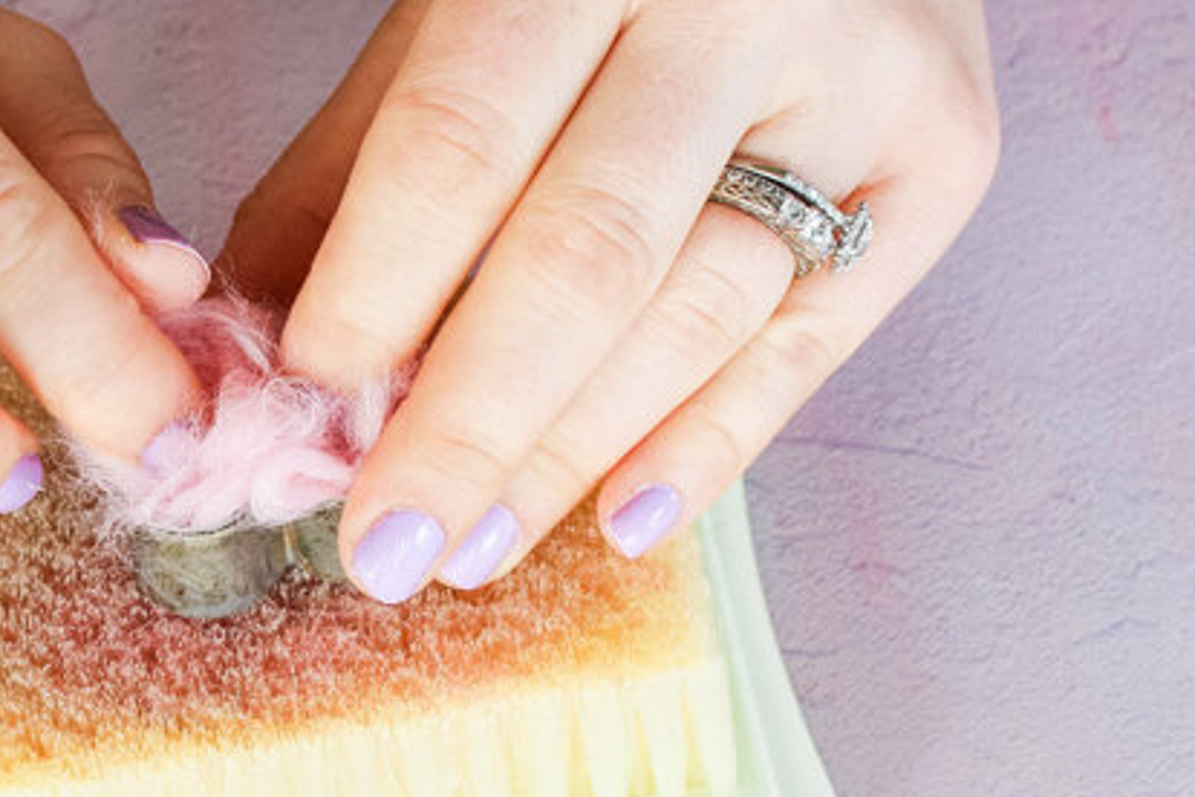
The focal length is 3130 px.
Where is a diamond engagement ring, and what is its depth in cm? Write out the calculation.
Pixel: (795, 215)
Edge pixels: (723, 171), (861, 252)
Size in the image = sqrt((861 - 723)^2 + (252 - 171)^2) = 160 px
True size ≈ 2.0 cm
Depth = focal length * true size / size in the image = 3130 * 2.0 / 160 = 39.1 cm
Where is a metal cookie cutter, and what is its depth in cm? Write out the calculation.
Pixel: (235, 561)
Edge pixels: (139, 581), (333, 544)
Size in the image = sqrt((333 - 139)^2 + (581 - 544)^2) = 197 px
True size ≈ 2.5 cm
Depth = focal length * true size / size in the image = 3130 * 2.5 / 197 = 39.7 cm
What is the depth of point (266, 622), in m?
0.410
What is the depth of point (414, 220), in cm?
37.5
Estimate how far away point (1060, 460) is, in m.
0.447
